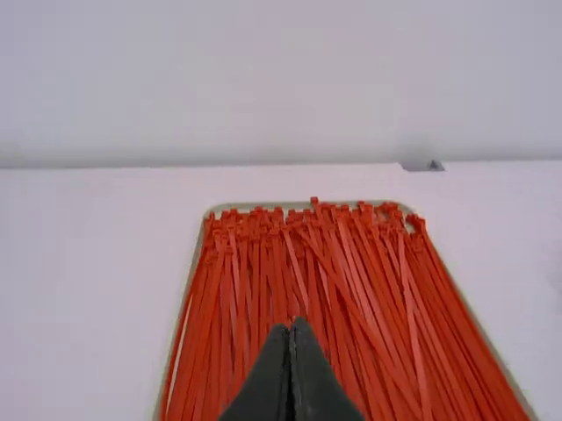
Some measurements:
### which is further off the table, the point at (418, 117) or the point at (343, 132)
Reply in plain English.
The point at (418, 117) is higher.

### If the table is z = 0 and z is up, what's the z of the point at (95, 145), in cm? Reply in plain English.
It's 2.6 cm up.

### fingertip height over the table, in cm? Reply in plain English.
The drop is 17.6 cm.

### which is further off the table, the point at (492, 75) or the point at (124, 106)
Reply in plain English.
The point at (492, 75) is higher.

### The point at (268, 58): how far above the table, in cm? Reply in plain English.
It's 15.4 cm up.

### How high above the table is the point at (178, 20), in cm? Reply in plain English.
Its height is 20.1 cm.

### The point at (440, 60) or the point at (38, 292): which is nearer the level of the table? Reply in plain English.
It's the point at (38, 292).

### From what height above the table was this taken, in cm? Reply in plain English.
It's 25.9 cm up.

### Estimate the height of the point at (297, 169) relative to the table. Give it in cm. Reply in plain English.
Its height is 0.0 cm.

